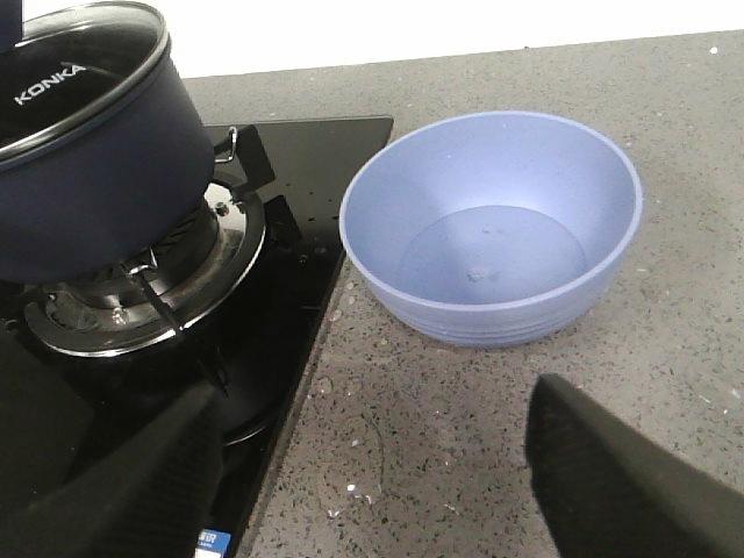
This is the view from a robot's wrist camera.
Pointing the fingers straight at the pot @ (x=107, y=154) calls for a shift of 5 inches left and 1 inch up.
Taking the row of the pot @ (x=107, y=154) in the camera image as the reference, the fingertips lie below it.
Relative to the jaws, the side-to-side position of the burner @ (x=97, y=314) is 7 inches left.
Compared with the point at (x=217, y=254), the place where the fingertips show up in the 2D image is lower.
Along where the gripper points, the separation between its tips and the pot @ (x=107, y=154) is 7 inches.
